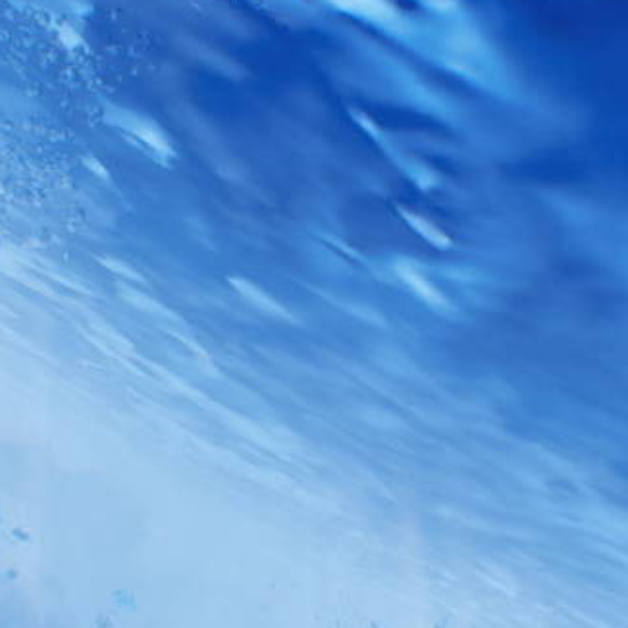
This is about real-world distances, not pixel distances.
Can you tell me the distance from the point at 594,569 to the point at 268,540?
39236 millimetres

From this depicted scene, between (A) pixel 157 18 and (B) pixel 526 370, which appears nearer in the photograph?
(A) pixel 157 18

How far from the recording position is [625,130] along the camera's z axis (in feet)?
26.0

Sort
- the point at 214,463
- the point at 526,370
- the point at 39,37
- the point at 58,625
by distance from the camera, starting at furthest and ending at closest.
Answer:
1. the point at 214,463
2. the point at 58,625
3. the point at 526,370
4. the point at 39,37

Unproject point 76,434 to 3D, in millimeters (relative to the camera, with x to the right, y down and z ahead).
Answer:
(-24620, 12423, 60313)

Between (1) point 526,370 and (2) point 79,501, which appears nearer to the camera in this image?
(1) point 526,370

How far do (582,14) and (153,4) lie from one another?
19.3 feet

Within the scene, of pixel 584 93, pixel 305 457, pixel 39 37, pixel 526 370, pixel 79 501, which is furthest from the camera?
pixel 79 501

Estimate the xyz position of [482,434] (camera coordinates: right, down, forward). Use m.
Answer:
(4.22, 3.14, 16.66)

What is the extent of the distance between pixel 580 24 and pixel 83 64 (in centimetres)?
822

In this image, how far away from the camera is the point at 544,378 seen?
1317cm

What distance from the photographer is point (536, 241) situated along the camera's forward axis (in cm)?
1005

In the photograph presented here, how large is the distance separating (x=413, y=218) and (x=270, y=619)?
55.5 meters

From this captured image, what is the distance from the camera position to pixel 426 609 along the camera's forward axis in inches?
1786

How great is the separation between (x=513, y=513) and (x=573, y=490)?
394 cm

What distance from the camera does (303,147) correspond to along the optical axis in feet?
34.2

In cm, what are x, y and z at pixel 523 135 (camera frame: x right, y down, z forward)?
(264, -230, 853)

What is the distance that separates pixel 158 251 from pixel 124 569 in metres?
32.0

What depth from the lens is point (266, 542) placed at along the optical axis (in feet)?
190

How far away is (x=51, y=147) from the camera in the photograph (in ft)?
46.1

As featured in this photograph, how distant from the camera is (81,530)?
40.4 metres

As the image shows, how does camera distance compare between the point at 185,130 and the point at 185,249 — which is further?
the point at 185,249

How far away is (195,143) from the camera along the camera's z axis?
38.0 feet
